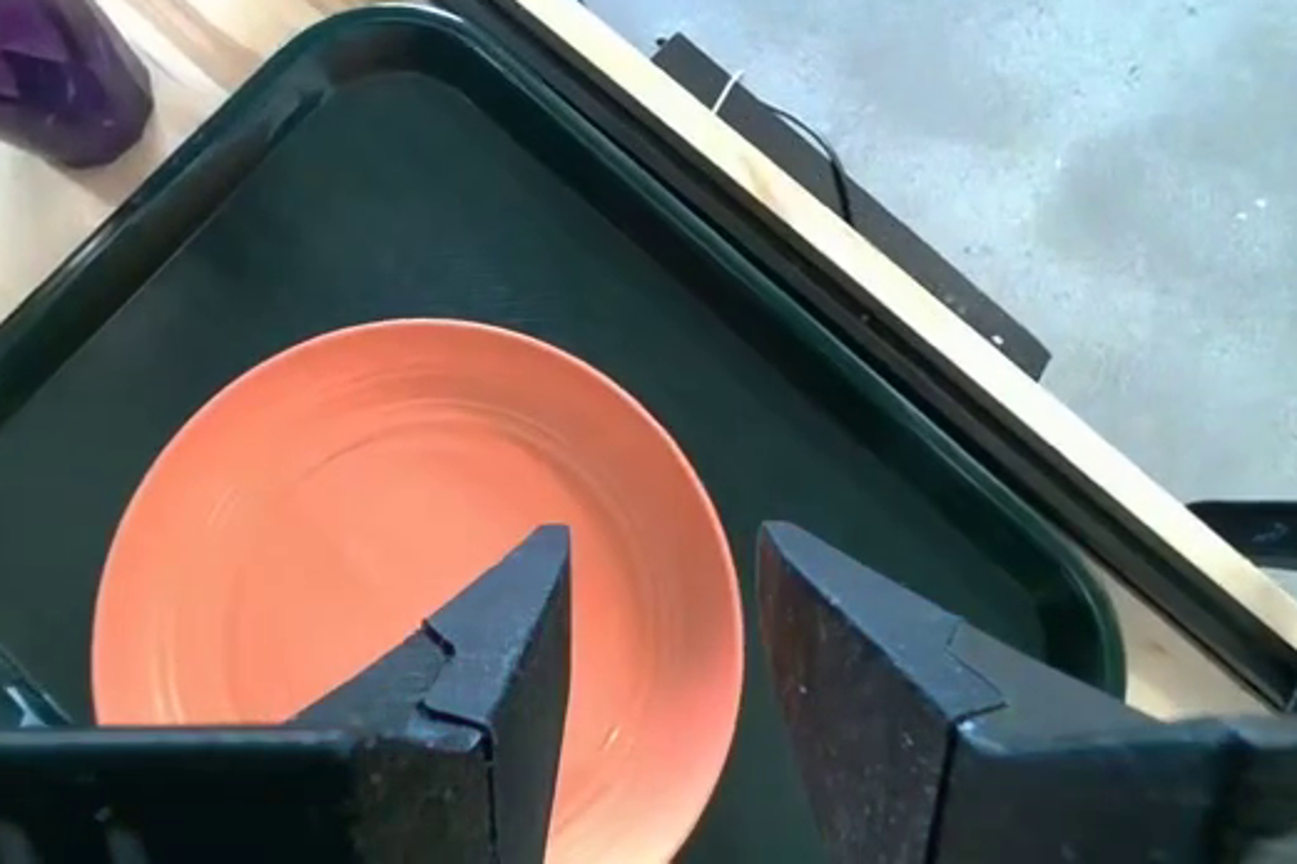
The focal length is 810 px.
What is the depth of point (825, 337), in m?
0.335
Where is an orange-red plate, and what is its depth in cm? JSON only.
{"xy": [419, 554], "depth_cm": 34.1}
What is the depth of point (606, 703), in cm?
33.1
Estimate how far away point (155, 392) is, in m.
0.354
